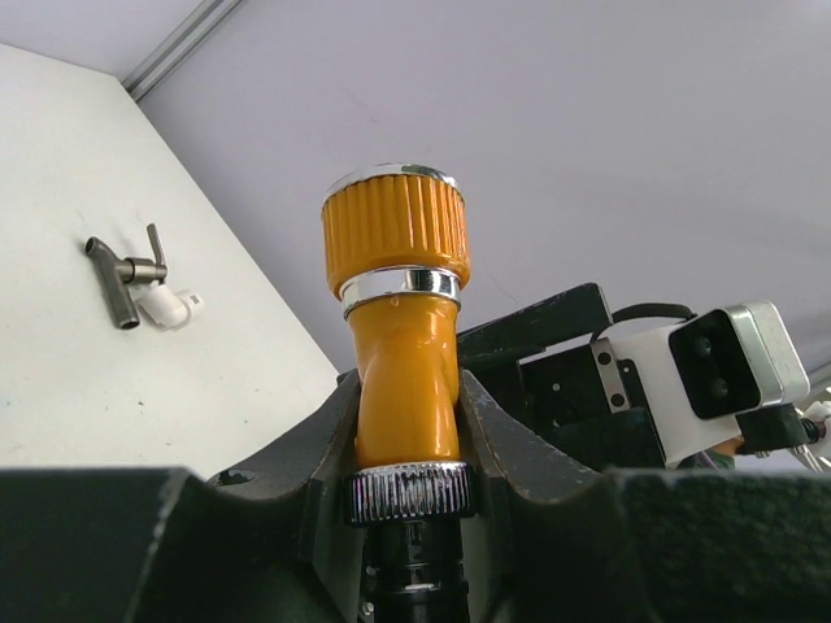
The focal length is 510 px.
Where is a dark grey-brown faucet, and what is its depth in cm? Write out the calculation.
Pixel: (131, 271)
Edges: (103, 285), (166, 268)
Size in the image = sqrt((166 - 103)^2 + (285 - 268)^2) = 65 px
True size: about 6.8 cm
Distance from the camera = focal length * true size / size in the image = 510 * 6.8 / 65 = 53.4 cm
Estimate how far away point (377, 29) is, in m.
0.771
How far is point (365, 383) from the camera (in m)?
0.110
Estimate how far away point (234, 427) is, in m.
0.575
